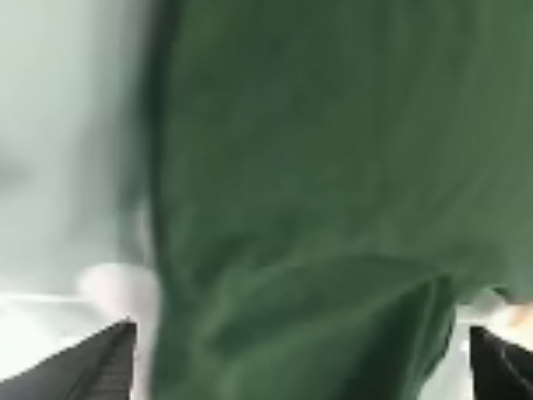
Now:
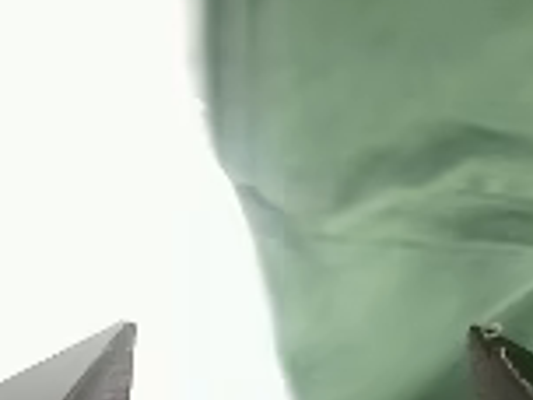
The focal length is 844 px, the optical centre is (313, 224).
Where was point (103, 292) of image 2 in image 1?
out of view
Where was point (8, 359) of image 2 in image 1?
out of view
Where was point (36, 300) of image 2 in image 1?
out of view
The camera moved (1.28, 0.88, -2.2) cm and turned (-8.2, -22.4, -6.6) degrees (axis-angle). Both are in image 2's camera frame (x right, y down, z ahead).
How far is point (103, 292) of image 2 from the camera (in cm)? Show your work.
In image 1: out of view, so can't triangulate
Depth by eye: about 21.9 cm
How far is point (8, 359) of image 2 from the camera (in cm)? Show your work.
In image 1: out of view, so can't triangulate
Depth by eye: about 21.9 cm
